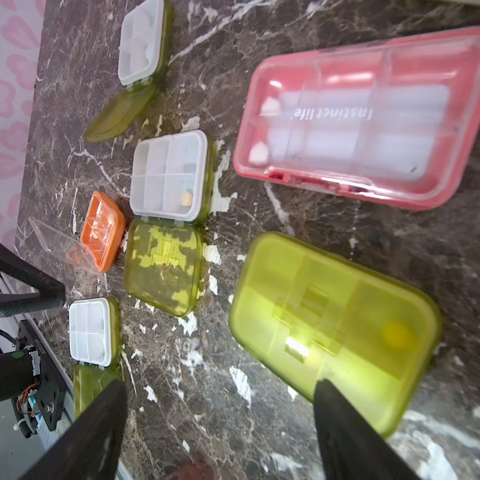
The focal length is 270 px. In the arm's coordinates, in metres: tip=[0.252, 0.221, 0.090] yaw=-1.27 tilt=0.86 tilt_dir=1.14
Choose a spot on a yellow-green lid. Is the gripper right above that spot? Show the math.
Yellow-green lid: pixel (325, 319)
Spot straight below the gripper: (296, 350)
Error right in the picture ≈ 0.015 m
Error up in the picture ≈ 0.018 m
Picture right, in the arm's axes = (cos(yaw), sin(yaw)) = (cos(-1.27), sin(-1.27)) = (0.296, -0.955)
Picture up, in the arm's axes = (-sin(yaw), cos(yaw)) = (0.955, 0.296)
Move = error right × picture right + error up × picture up = 0.015 × (0.296, -0.955) + 0.018 × (0.955, 0.296) = (0.022, -0.009) m
Target = tip + move = (0.252, 0.221) + (0.022, -0.009) = (0.274, 0.212) m
Distance to move = √(0.022² + (-0.009)²) = 0.024 m
Lined up (within 0.02 m)? 0.024 ≥ 0.02, so no
